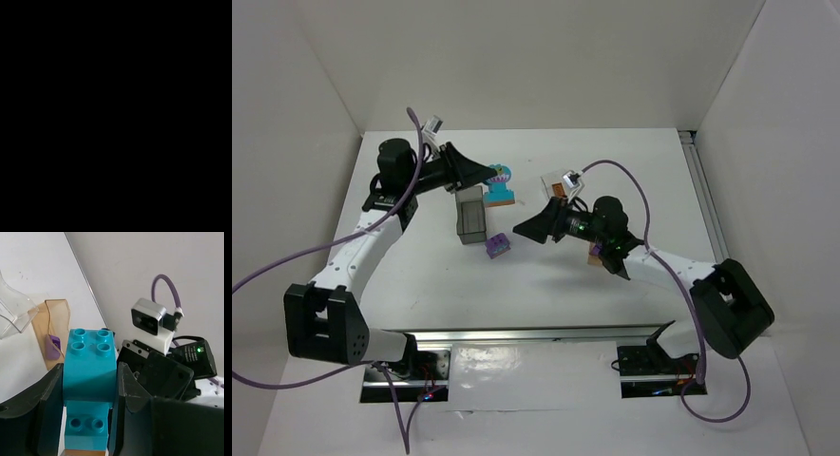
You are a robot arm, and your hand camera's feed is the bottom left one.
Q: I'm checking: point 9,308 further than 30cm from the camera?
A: yes
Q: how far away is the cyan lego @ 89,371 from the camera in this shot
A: ~13cm
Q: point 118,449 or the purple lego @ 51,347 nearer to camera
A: point 118,449
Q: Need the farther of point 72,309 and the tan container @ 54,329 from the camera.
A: point 72,309
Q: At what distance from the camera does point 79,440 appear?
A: ~15cm
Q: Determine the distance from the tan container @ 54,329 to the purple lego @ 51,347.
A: ~8cm
